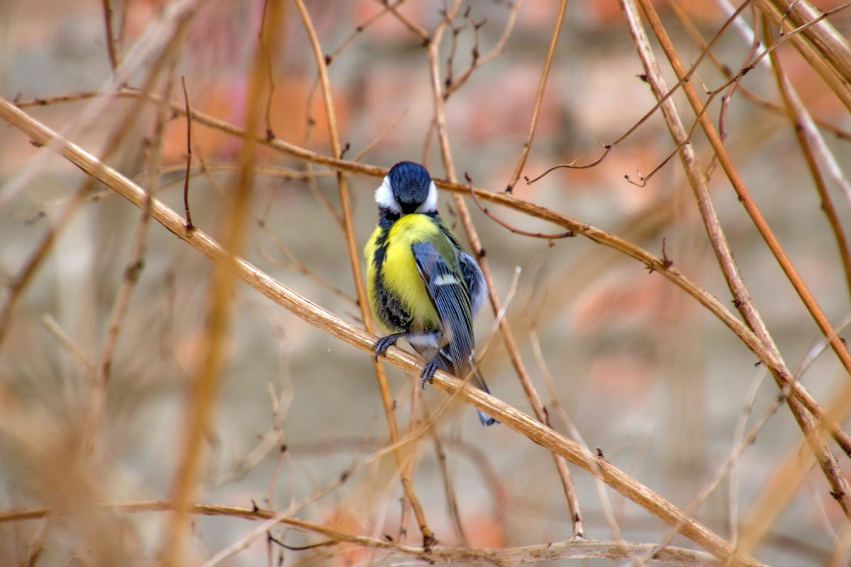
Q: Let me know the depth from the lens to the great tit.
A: About 49.2 cm from the camera.
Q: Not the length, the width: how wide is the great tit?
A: Around 5.1 cm across.
